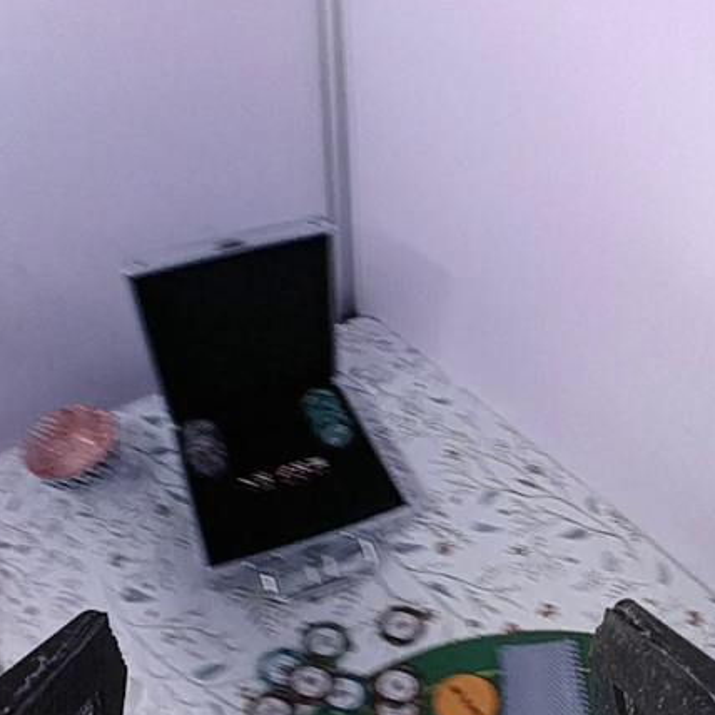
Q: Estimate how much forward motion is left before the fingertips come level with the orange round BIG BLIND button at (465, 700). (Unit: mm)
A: 172 millimetres.
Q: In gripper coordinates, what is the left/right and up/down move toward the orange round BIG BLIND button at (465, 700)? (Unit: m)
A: Right by 0.091 metres, then down by 0.325 metres.
